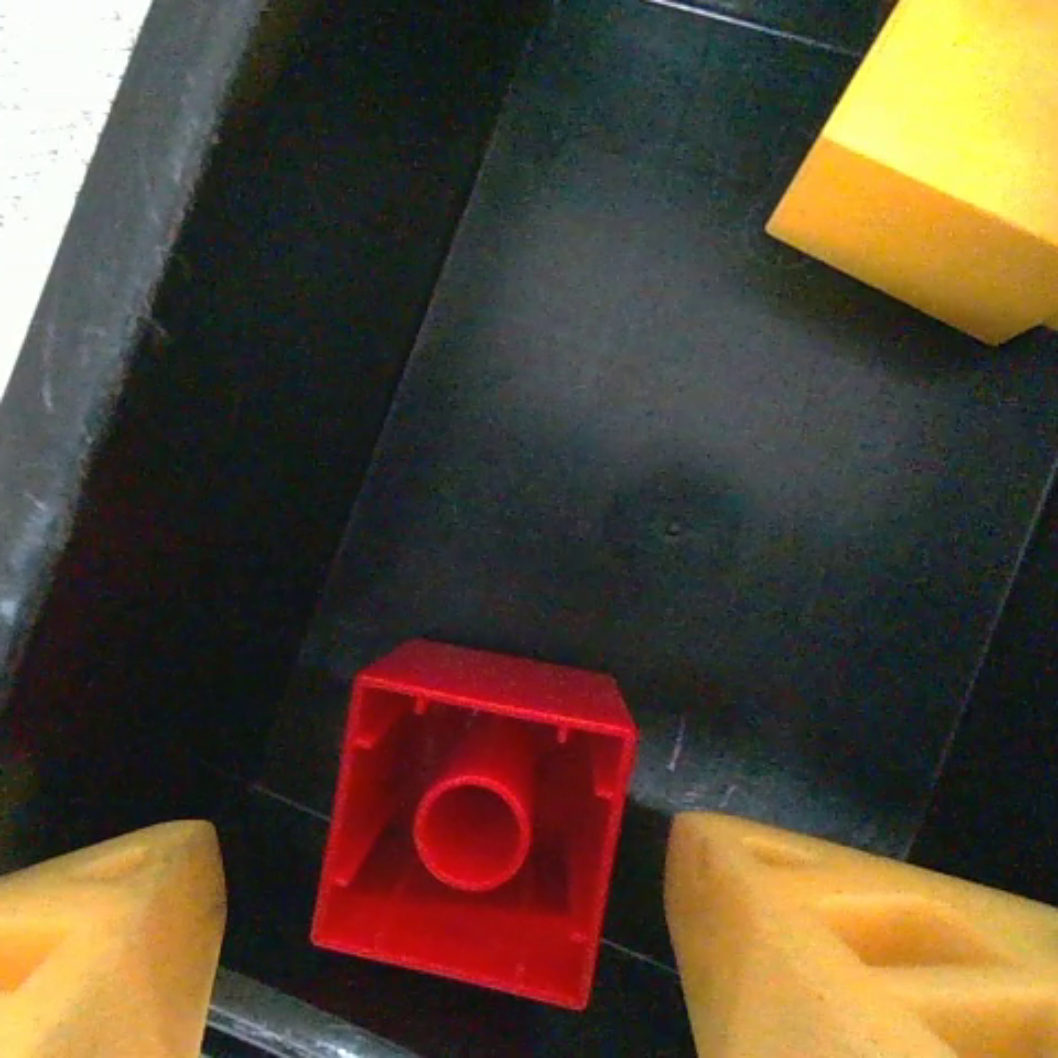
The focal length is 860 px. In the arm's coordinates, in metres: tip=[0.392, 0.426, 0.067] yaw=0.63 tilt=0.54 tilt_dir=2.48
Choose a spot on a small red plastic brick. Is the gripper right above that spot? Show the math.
Small red plastic brick: at (477, 827)
Spot straight below the gripper: (455, 835)
Offset right in the picture ≈ 0.002 m
Offset up in the picture ≈ 0.000 m
Picture right, in the arm's axes = (cos(yaw), sin(yaw)) = (cos(0.63), sin(0.63)) = (0.808, 0.589)
Picture up, in the arm's axes = (-sin(yaw), cos(yaw)) = (-0.589, 0.808)
Move = offset right · picture right + offset up · picture up = 0.002 · (0.808, 0.589) + 0.000 · (-0.589, 0.808) = (0.002, 0.001) m
Target = tip + move = (0.392, 0.426) + (0.002, 0.001) = (0.394, 0.427) m
Length of the move = √(0.002² + 0.001²) = 0.002 m
Lined up (within 0.02 m)? 0.002 < 0.02, so yes
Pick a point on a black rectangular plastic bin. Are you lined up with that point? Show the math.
Black rectangular plastic bin: at (100, 397)
Spot straight below the gripper: (455, 835)
Offset right in the picture ≈ -0.021 m
Offset up in the picture ≈ 0.044 m
Picture right, in the arm's axes = (cos(yaw), sin(yaw)) = (cos(0.63), sin(0.63)) = (0.808, 0.589)
Picture up, in the arm's axes = (-sin(yaw), cos(yaw)) = (-0.589, 0.808)
Move = offset right · picture right + offset up · picture up = -0.021 · (0.808, 0.589) + 0.044 · (-0.589, 0.808) = (-0.043, 0.023) m
Target = tip + move = (0.392, 0.426) + (-0.043, 0.023) = (0.349, 0.449) m
Length of the move = √((-0.043)² + 0.023²) = 0.049 m
Lined up (within 0.02 m)? 0.049 ≥ 0.02, so no
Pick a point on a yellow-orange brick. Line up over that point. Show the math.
Yellow-orange brick: at (957, 179)
Spot straight below the gripper: (455, 835)
Offset right in the picture ≈ 0.060 m
Offset up in the picture ≈ 0.075 m
Picture right, in the arm's axes = (cos(yaw), sin(yaw)) = (cos(0.63), sin(0.63)) = (0.808, 0.589)
Picture up, in the arm's axes = (-sin(yaw), cos(yaw)) = (-0.589, 0.808)
Move = offset right · picture right + offset up · picture up = 0.060 · (0.808, 0.589) + 0.075 · (-0.589, 0.808) = (0.004, 0.096) m
Target = tip + move = (0.392, 0.426) + (0.004, 0.096) = (0.396, 0.522) m
Length of the move = √(0.004² + 0.096²) = 0.096 m
Already lined up (within 0.02 m)? 0.096 ≥ 0.02, so no
